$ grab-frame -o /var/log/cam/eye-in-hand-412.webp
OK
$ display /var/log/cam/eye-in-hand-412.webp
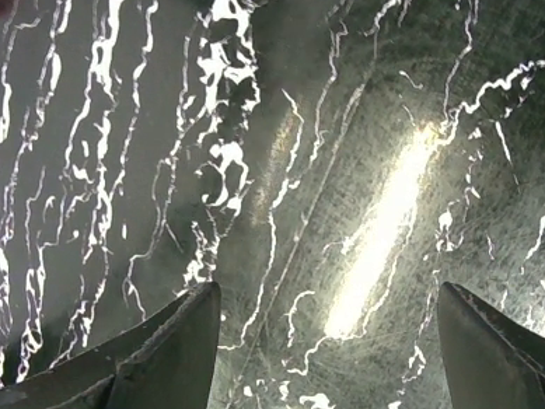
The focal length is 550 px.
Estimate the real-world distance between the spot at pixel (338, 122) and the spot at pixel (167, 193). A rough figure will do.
0.14 m
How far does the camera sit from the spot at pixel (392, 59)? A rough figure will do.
0.26 m
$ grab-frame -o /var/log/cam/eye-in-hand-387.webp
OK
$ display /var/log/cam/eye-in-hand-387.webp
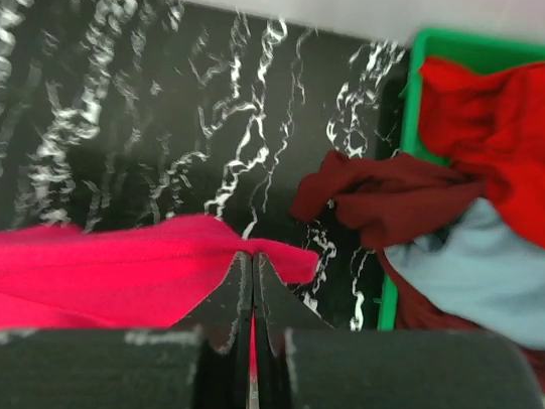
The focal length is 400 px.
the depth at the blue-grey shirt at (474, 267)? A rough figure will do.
0.33 m
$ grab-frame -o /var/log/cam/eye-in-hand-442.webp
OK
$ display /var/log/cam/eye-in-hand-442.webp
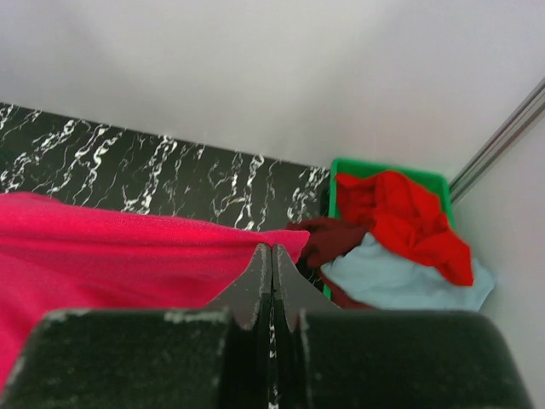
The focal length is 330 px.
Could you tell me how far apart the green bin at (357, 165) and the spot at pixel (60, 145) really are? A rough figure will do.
0.66 m
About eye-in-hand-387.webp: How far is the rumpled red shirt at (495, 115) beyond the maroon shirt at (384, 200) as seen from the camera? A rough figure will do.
0.06 m
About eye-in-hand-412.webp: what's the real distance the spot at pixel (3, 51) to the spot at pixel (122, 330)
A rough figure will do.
0.25 m
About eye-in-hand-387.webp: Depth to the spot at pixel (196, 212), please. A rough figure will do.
0.46 m
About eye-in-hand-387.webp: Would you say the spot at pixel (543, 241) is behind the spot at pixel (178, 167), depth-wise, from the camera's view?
No
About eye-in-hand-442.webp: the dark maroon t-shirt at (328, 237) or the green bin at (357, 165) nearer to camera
The dark maroon t-shirt
